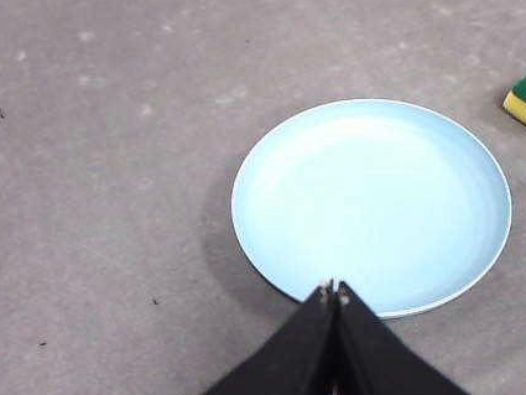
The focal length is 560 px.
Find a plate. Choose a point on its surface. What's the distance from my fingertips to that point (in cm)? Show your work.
Where the fingertips would meet: at (333, 300), depth ≈ 13.3 cm
Plate: at (375, 195), depth ≈ 43.3 cm
Forward = object depth − fingertip depth = 43.3 − 13.3 = 30.0 cm
Right of the fingertips ≈ 3.2 cm
Down from the fingertips ≈ -2.1 cm
Straight-line distance = √(forward² + right² + down²) = √(30.0² + 3.2² + (-2.1)²) = 30.2 cm
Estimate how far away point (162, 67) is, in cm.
54.8
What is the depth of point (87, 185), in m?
0.453
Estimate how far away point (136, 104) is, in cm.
51.4
